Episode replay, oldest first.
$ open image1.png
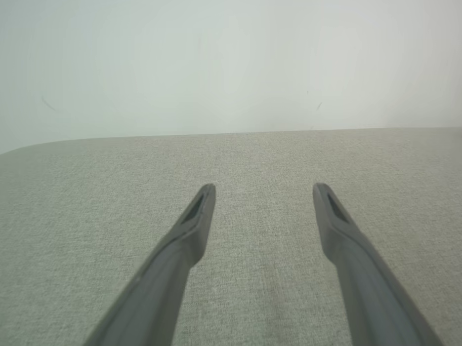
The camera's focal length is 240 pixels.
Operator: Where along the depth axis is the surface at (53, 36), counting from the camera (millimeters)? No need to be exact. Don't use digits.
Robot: Four hundred seventy-five millimetres
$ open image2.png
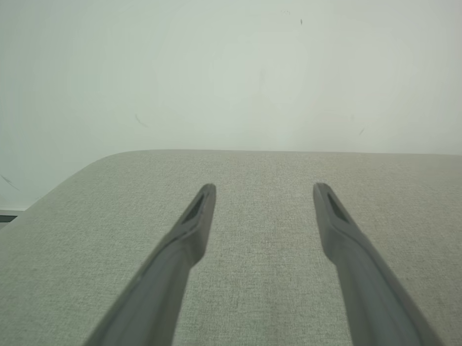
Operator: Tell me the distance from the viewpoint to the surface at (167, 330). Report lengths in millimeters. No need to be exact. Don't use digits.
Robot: Sixty-four millimetres
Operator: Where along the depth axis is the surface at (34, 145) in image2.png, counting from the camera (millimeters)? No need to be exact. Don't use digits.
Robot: Seven hundred twenty-two millimetres
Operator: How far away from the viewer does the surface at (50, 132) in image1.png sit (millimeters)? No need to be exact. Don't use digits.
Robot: Five hundred sixty-two millimetres
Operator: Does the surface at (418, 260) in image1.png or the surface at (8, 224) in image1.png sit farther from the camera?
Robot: The surface at (8, 224) in image1.png
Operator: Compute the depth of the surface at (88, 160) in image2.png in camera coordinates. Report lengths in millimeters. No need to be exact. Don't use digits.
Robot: Seven hundred twenty-three millimetres
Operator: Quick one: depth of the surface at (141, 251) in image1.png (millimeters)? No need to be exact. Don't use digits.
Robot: One hundred ninety-eight millimetres
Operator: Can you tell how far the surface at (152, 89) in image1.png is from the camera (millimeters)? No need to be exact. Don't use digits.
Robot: Five hundred twenty-nine millimetres
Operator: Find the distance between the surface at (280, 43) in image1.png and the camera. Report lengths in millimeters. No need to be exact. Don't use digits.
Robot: Four hundred ninety-five millimetres
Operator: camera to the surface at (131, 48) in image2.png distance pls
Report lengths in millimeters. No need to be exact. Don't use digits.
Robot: Five hundred eighty-six millimetres
